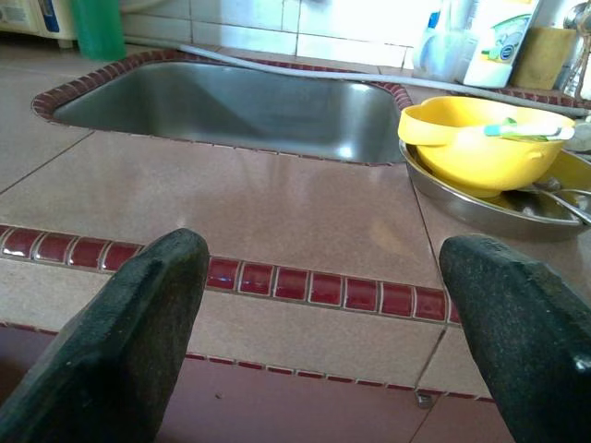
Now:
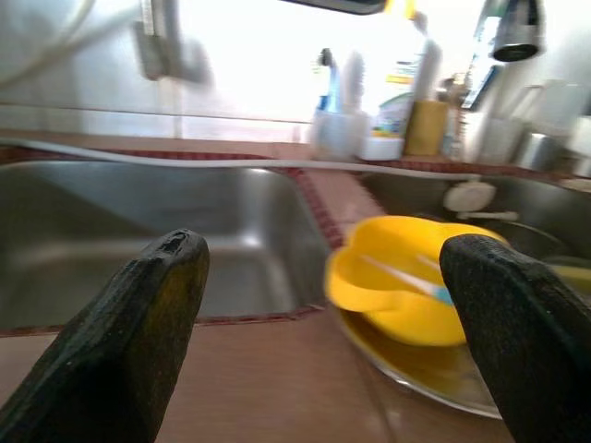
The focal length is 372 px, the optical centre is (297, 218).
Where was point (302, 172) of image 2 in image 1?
[400, 88]
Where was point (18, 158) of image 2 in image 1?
[173, 58]
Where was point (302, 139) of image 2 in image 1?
[408, 65]
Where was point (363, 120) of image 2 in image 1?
[472, 42]
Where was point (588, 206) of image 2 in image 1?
out of view
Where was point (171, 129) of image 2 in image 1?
[290, 46]
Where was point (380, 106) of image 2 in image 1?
[493, 27]
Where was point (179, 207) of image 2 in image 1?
[289, 113]
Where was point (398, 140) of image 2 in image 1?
[507, 67]
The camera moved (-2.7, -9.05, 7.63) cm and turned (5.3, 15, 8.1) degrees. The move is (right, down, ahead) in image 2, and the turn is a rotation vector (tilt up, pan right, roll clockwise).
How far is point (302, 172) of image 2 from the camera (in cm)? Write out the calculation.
In image 1: (400, 88)
Lens distortion: small
Without the rotation = (400, 88) rotated by (-5.3, -15, -8.1) degrees = (283, 123)
Shift in y = 123 - 172 = -49 px
Pixels from centre = 123 - 218 = -95 px
Depth = (focal length * move down - pixels from centre * move ahead) / shift = (372 * (-9.05) - (-95) * 7.63) / (-49) = (-3366.6 - (-724.85)) / (-49) = -2641.75 / (-49) = 53.9 cm
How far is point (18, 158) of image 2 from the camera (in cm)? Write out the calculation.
In image 1: (173, 58)
Lens distortion: small
Without the rotation = (173, 58) rotated by (-5.3, -15, -8.1) degrees = (36, 106)
Shift in y = 106 - 158 = -52 px
Pixels from centre = 106 - 218 = -112 px
Depth = (focal length * move down - pixels from centre * move ahead) / shift = (372 * (-9.05) - (-112) * 7.63) / (-52) = (-3366.6 - (-854.56)) / (-52) = -2512.04 / (-52) = 48.3 cm
